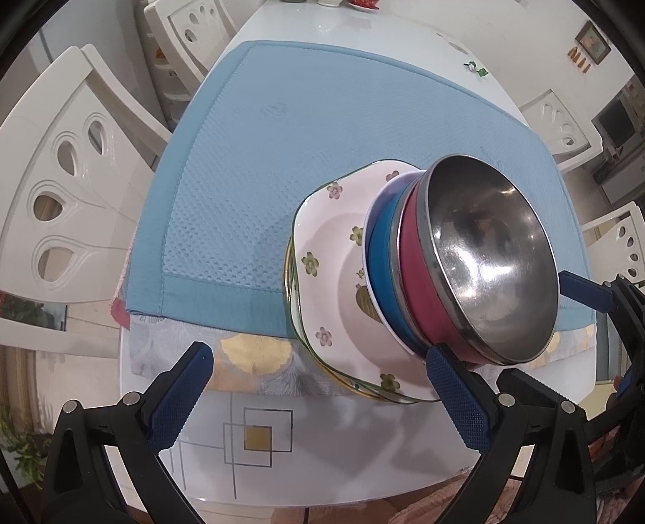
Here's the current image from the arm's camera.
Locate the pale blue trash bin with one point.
Pale blue trash bin not found
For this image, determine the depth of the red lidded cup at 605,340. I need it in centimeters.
Not in view
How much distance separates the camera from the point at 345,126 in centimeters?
Approx. 27.6cm
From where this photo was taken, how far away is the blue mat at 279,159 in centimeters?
Approx. 24.4cm
